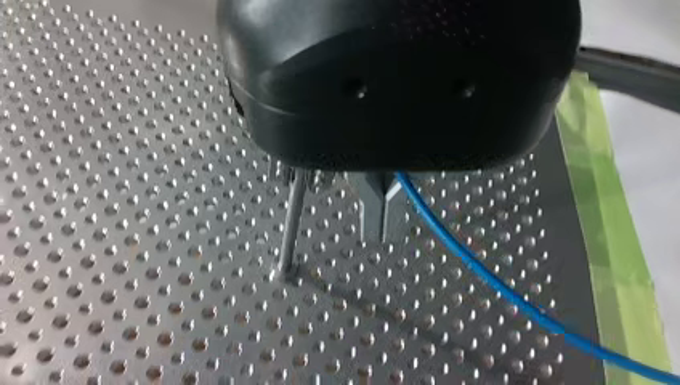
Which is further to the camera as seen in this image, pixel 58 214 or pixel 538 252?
pixel 538 252

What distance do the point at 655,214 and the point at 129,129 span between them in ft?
1.421

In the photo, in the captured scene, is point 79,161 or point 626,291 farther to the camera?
point 626,291

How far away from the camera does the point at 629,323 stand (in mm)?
352

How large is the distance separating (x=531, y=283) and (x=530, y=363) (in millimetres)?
60

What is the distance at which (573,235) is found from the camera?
1.270ft

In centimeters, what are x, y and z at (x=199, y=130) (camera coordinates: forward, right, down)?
(37.7, -11.3, -6.0)

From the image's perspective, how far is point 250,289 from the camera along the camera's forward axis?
31.6 cm

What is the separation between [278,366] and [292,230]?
8.3 centimetres

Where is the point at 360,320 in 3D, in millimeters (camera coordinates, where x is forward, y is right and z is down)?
(317, 9, 73)

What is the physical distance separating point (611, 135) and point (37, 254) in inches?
18.75

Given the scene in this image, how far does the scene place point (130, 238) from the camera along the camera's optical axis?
0.320 metres

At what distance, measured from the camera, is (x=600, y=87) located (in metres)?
0.515

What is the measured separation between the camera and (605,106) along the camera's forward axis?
0.474 meters

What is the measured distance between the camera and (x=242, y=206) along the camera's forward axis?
349mm

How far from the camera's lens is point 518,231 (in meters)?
0.380

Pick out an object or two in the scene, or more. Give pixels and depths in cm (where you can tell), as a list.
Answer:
- thin upright post (291,230): 28.1 cm
- blue cable (483,275)

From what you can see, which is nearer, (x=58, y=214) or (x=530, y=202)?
(x=58, y=214)
